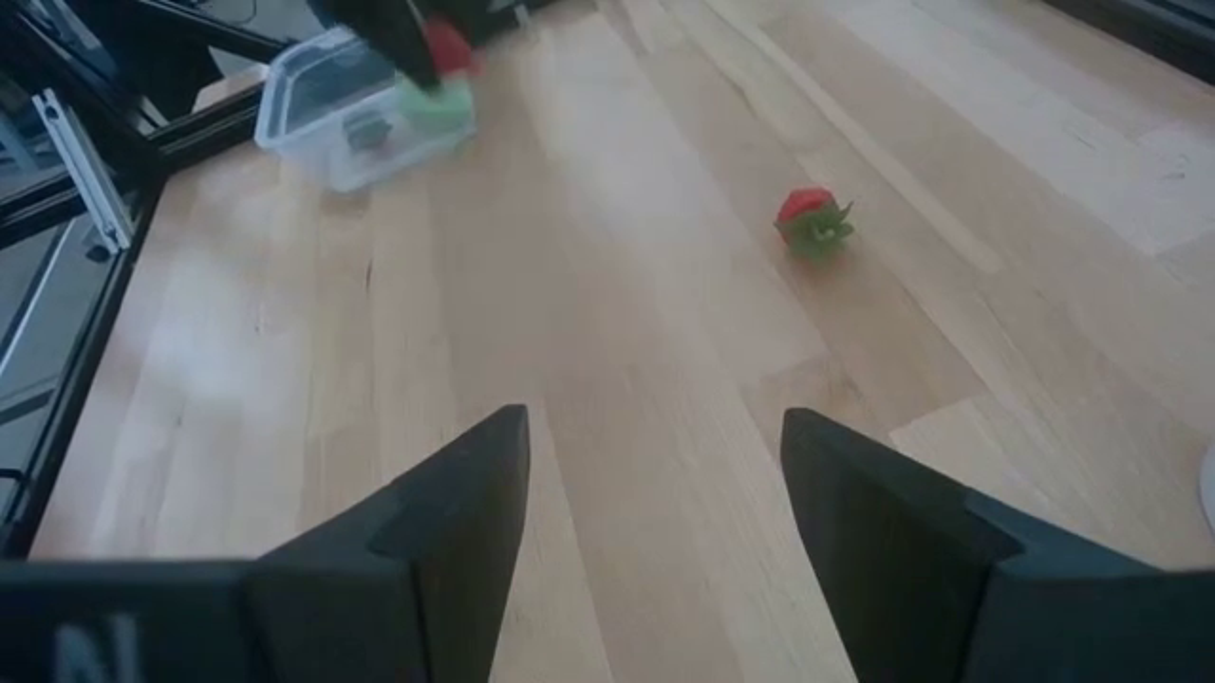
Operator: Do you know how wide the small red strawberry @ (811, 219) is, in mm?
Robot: About 36mm across.
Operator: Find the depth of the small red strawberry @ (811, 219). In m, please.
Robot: Roughly 0.318m.
